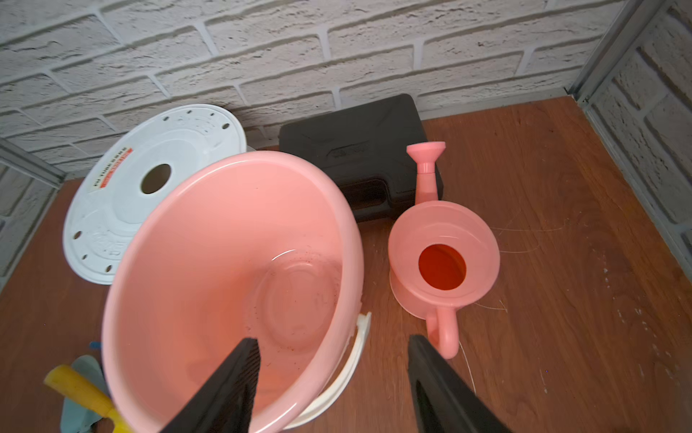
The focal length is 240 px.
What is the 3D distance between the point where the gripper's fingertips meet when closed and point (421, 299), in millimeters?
142

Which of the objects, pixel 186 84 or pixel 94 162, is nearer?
pixel 186 84

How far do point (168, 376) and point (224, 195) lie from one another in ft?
0.51

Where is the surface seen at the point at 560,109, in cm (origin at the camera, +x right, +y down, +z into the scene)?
(37.0, -15.5, 39.3)

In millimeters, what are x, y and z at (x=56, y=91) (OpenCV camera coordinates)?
(-522, -212, 454)

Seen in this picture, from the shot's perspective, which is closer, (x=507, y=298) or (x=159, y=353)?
(x=159, y=353)

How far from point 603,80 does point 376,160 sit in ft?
1.24

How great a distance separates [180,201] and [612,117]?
612 millimetres

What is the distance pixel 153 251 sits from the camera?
0.743 ft

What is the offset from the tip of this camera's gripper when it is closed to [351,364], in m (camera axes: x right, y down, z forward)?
(0.012, 0.050, 0.078)

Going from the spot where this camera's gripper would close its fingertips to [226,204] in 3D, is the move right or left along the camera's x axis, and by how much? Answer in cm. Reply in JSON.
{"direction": "left", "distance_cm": 11.2}

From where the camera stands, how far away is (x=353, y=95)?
0.44 metres

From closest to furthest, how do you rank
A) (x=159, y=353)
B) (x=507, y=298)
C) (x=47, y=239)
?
(x=159, y=353), (x=507, y=298), (x=47, y=239)

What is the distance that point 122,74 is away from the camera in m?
0.42

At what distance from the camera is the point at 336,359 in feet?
0.51

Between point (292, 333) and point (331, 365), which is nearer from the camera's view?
point (331, 365)

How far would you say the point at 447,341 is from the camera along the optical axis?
207 millimetres

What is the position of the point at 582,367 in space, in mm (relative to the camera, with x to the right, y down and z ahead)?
(265, 153, 257)

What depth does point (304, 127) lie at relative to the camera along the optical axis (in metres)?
0.41

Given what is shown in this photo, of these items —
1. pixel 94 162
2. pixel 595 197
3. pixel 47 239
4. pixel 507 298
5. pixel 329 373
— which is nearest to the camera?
pixel 329 373

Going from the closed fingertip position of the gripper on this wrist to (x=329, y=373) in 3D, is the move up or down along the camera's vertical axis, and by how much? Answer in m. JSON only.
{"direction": "down", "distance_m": 0.044}

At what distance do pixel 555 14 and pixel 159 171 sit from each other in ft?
2.06

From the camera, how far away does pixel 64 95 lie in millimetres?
461

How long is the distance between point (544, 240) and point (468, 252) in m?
0.18

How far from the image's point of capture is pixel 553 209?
0.33 metres

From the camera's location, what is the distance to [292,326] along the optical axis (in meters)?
0.34

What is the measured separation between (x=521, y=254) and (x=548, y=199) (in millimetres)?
90
